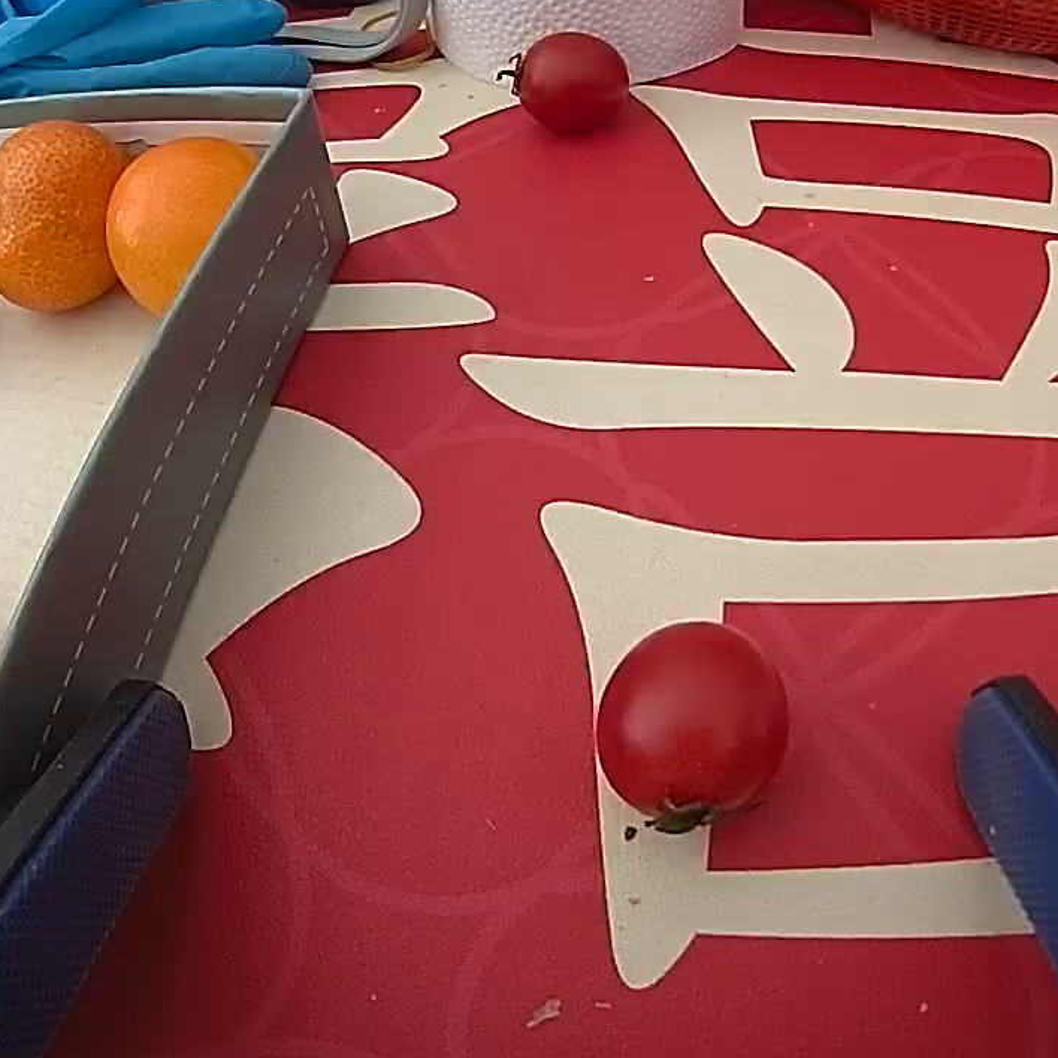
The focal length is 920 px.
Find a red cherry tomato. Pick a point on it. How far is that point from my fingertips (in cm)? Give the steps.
Where the fingertips would meet: pixel (569, 669), depth ≈ 13.1 cm
Red cherry tomato: pixel (688, 728), depth ≈ 9.5 cm
Ahead = object depth - fingertip depth = 9.5 - 13.1 = -3.6 cm
Right of the fingertips ≈ 1.3 cm
Down from the fingertips ≈ -0.2 cm
Total distance = √(ahead² + right² + down²) = √((-3.6)² + 1.3² + (-0.2)²) = 3.8 cm
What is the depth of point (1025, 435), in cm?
13.8
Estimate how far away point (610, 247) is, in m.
0.17
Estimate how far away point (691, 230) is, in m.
0.17
